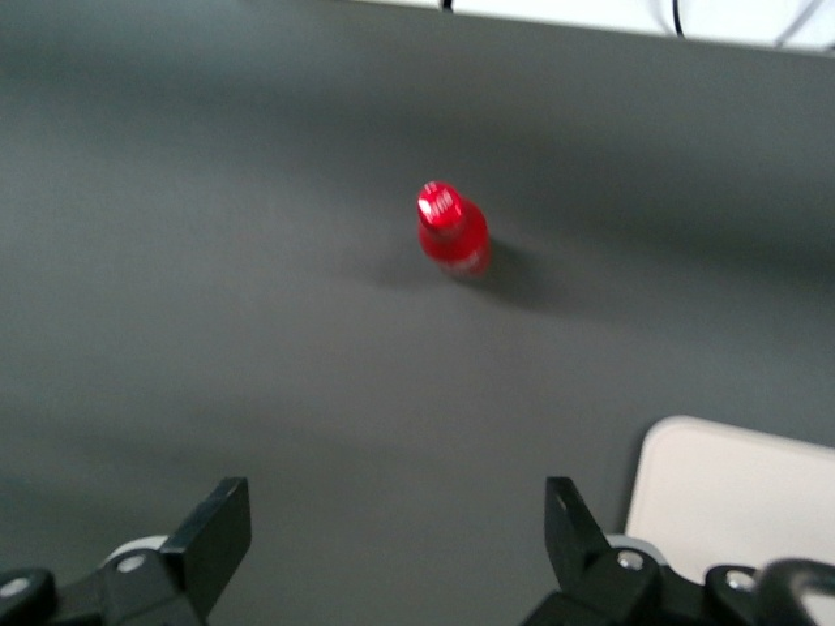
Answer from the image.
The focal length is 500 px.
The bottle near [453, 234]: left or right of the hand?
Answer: right
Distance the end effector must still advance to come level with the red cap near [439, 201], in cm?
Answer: 16.2 centimetres or so.
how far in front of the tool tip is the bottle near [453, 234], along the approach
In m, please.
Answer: Still 0.176 metres.
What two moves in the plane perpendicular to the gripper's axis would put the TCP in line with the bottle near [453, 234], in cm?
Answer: You'd move 2.8 centimetres right and 8.2 centimetres up.
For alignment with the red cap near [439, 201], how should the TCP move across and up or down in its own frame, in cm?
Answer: You'd move 1.8 centimetres right and 10.1 centimetres up.
